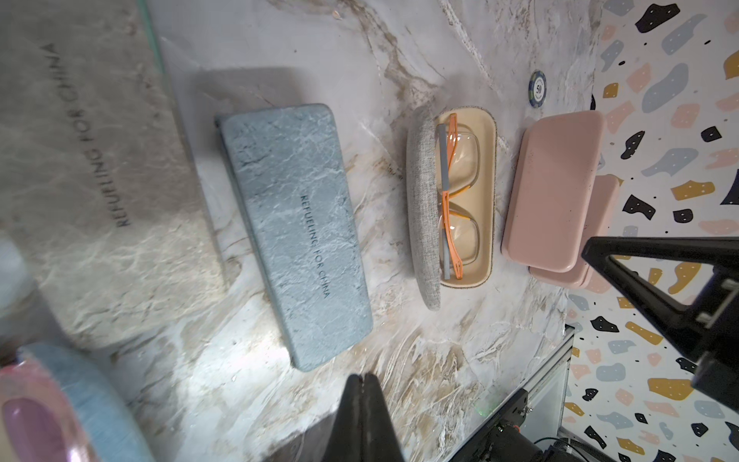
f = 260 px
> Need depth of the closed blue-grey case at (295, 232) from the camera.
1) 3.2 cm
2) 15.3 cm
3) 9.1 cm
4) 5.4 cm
2)
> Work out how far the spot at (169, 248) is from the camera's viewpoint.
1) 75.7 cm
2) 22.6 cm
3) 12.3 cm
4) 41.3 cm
3)
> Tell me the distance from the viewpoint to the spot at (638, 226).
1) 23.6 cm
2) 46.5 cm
2)
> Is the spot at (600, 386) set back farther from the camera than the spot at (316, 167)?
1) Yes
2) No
1)
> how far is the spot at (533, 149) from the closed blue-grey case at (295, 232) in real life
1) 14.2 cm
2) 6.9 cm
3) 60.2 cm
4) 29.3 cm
4)
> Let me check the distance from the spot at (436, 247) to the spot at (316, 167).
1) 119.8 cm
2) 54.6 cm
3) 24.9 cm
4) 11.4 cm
4)
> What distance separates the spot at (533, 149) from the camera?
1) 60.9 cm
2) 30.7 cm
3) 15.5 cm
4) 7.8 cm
2)
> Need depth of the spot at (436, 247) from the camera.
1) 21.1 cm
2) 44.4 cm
1)
